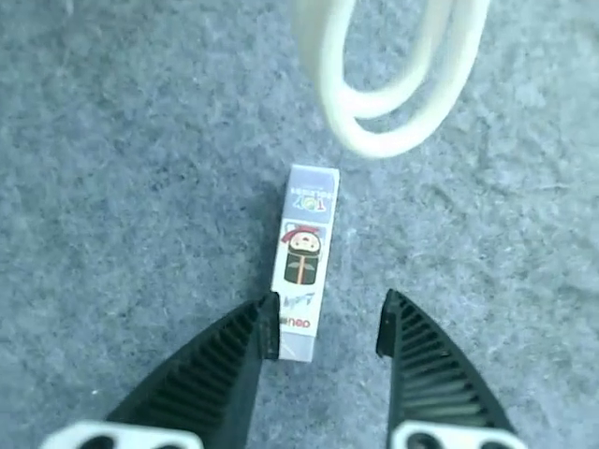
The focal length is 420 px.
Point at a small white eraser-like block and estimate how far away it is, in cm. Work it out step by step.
Pixel: (313, 186)
Edge pixels: (287, 359), (315, 167)
Apparent size = √((315 - 287)² + (359 - 167)²) = 194 px
Actual size ≈ 5.9 cm
Depth = focal length · actual size / apparent size = 420 · 5.9 / 194 = 12.8 cm
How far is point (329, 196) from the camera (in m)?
0.13
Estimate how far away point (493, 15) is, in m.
0.15
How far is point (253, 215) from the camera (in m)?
0.14
